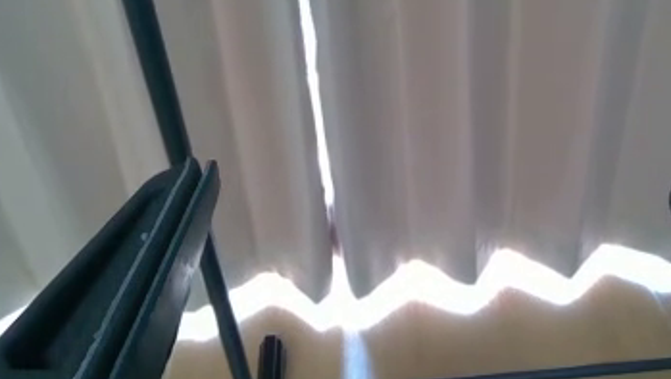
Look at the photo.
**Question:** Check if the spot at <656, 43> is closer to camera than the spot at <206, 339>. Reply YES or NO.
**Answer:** YES

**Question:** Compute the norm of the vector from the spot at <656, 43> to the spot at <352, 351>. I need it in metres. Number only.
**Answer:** 0.627

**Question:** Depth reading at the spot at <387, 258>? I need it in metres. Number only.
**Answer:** 1.001

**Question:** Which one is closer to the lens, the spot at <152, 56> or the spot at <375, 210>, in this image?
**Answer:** spot at <152, 56>

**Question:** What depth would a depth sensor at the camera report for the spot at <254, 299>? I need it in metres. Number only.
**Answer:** 1.052

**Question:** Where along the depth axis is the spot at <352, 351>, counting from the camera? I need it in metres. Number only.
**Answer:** 0.966

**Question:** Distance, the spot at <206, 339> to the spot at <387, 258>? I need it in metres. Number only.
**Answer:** 0.318

